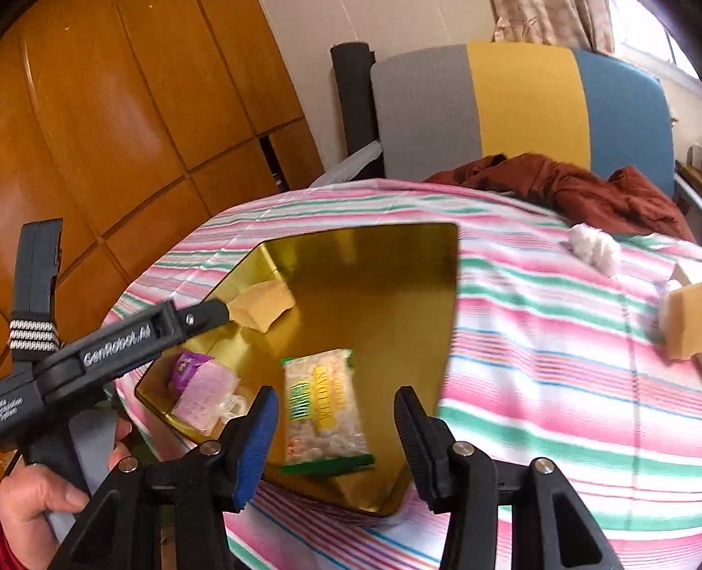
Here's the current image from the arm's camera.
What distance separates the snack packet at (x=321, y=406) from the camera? About 7.2 inches
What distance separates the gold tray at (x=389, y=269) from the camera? About 13.3 inches
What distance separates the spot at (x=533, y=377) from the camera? About 7.1 inches
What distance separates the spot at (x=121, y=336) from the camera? About 3.6 inches
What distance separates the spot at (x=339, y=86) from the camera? About 40.2 inches
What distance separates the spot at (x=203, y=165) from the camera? About 35.4 inches
